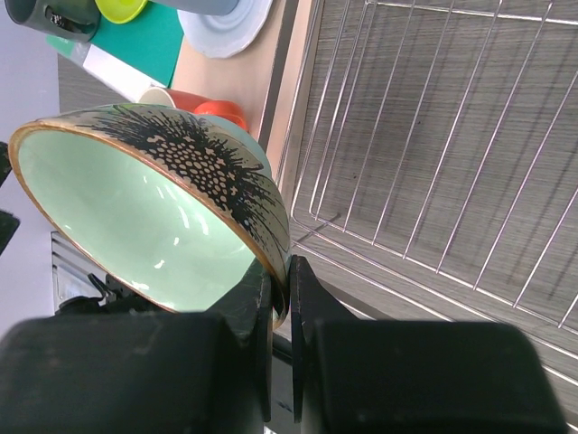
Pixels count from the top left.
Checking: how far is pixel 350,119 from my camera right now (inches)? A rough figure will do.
13 inches.
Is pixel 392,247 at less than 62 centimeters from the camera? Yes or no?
Yes.
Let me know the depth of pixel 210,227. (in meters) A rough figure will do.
0.18 meters.
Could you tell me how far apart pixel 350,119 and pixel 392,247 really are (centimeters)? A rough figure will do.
13 centimeters.
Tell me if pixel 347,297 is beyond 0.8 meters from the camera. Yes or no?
No.
